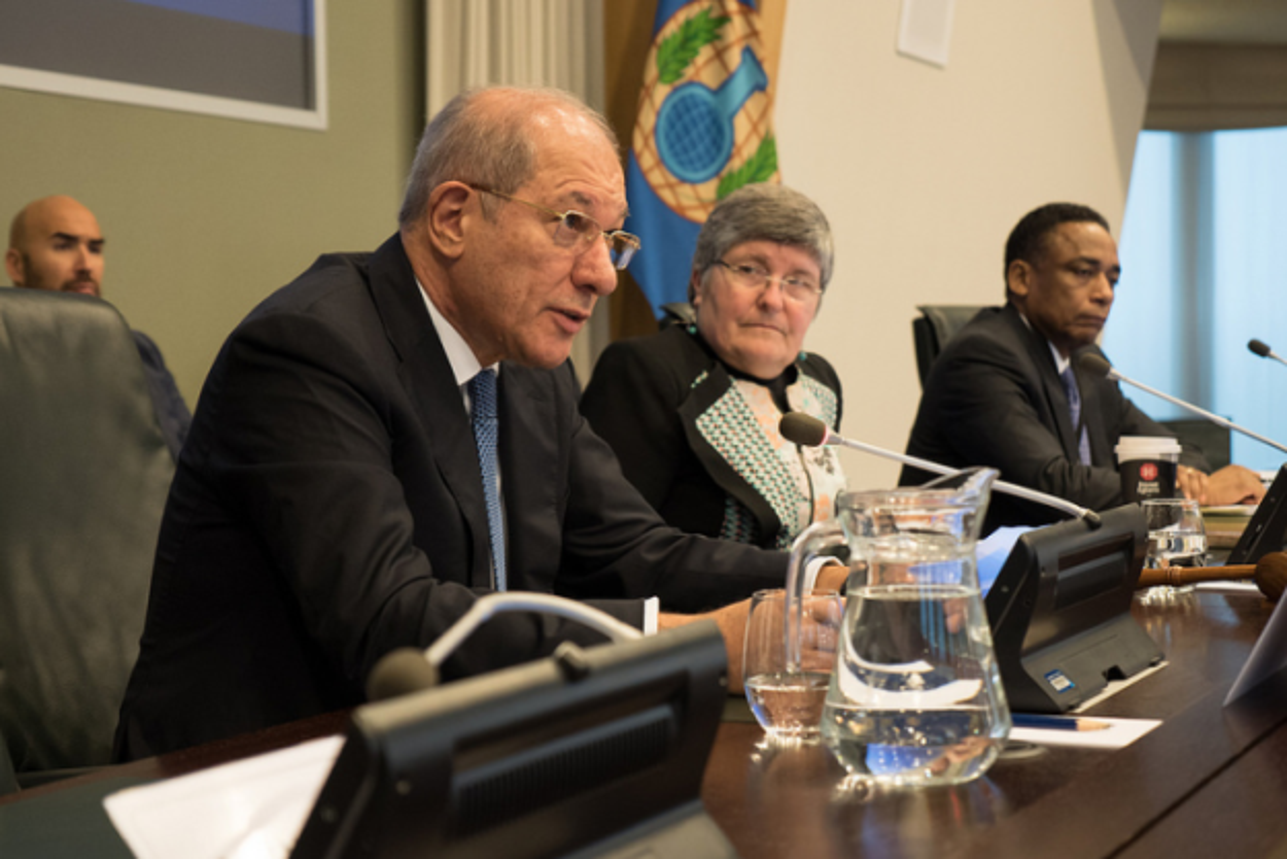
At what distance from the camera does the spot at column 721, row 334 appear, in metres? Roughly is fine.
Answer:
2.9
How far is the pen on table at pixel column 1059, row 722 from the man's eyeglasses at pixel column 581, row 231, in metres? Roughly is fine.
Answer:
0.8
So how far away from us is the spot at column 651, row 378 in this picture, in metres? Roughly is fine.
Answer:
2.9
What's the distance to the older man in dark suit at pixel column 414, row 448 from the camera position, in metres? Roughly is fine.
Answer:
1.9
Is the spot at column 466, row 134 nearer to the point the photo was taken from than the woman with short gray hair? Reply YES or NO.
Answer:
YES.
